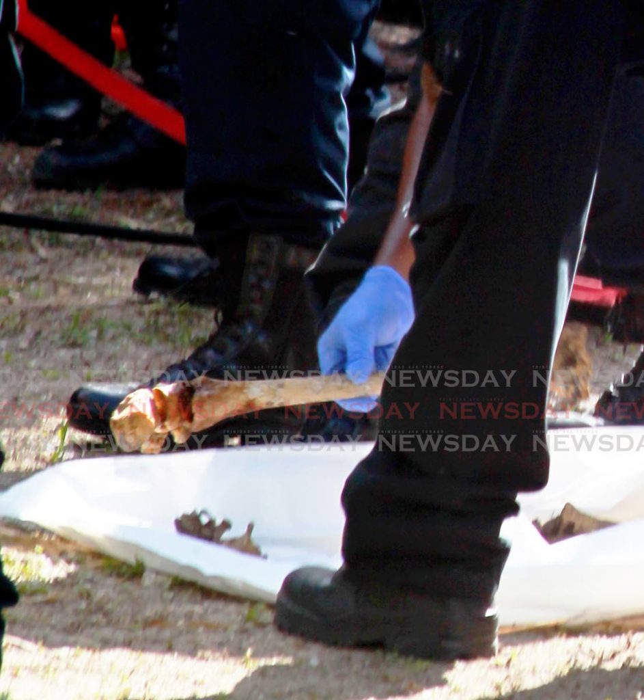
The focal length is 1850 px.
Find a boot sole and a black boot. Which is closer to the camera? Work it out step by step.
Boot sole: at (397, 632), depth ≈ 195.3 cm
Black boot: at (239, 339), depth ≈ 264.9 cm
Comparison: 195.3 < 264.9
Closer to the camera: boot sole
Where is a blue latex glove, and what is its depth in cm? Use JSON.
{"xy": [368, 329], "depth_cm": 228.2}
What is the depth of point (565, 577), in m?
2.069
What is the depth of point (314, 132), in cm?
264.3
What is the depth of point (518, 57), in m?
1.812
